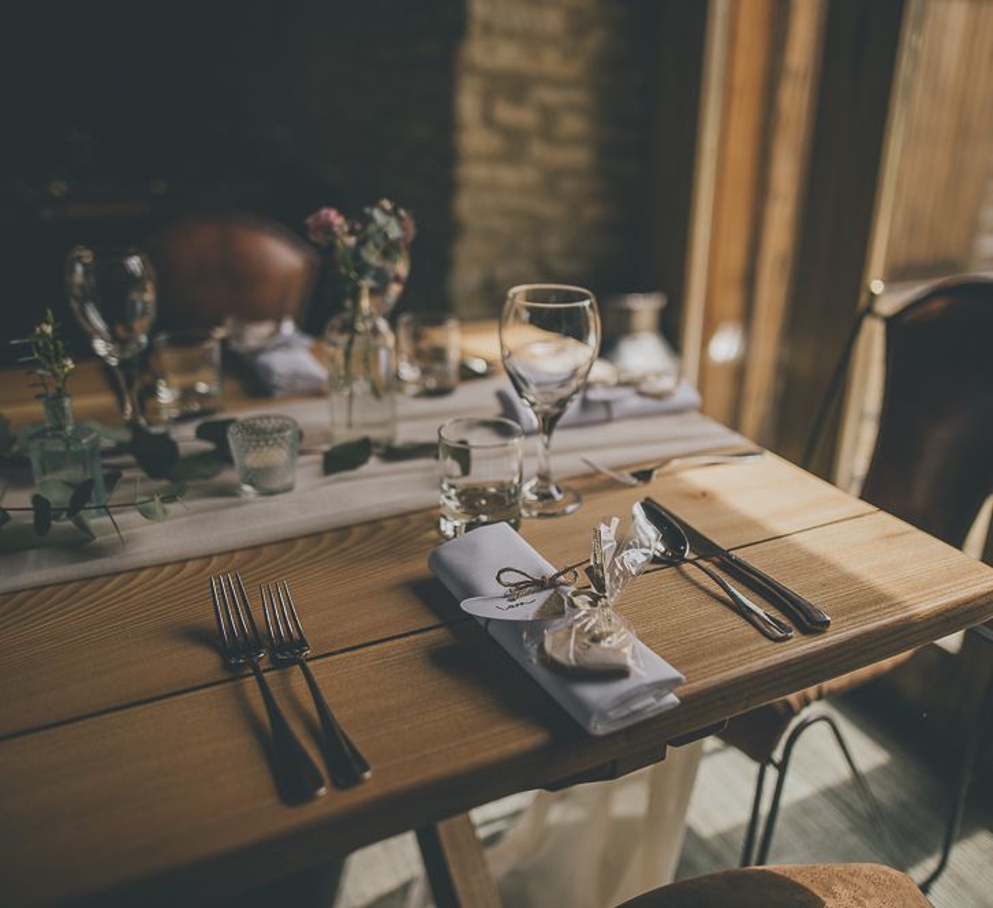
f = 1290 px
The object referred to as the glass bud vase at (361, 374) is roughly 15.3 cm long.
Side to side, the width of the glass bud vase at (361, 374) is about 6.3 cm.
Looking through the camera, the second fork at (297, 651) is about 85.7 cm away.
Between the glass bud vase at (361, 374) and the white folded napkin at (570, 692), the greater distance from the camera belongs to the glass bud vase.
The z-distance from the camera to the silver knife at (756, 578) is 93.9 cm.
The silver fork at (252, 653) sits 85.4 cm from the camera.
